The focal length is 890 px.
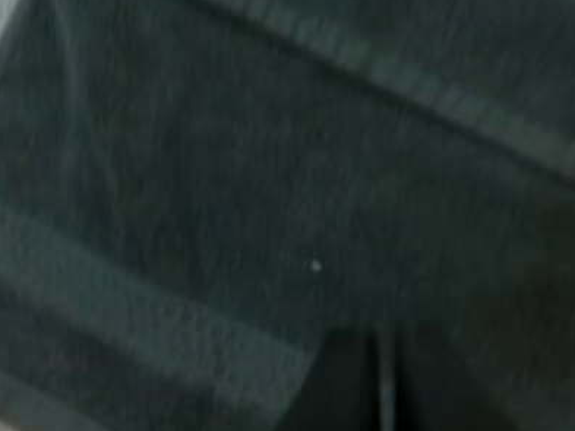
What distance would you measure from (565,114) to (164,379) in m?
0.168

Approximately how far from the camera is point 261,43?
32.9cm

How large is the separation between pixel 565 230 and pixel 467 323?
0.045 m

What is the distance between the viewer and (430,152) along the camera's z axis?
0.306 metres

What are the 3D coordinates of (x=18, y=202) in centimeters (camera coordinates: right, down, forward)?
(-10.2, -0.5, 34.7)

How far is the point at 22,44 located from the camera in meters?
0.356

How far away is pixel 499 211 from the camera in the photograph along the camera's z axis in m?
0.297

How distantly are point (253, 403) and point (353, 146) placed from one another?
96 millimetres

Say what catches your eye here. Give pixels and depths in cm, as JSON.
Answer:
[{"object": "towel", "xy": [296, 164], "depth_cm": 31.9}]

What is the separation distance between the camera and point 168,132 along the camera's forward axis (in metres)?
0.334

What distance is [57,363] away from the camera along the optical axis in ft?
1.099

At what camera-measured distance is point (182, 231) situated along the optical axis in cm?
32.7

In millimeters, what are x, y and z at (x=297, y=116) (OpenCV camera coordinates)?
(4, -36, 321)

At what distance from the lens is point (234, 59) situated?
0.331 meters
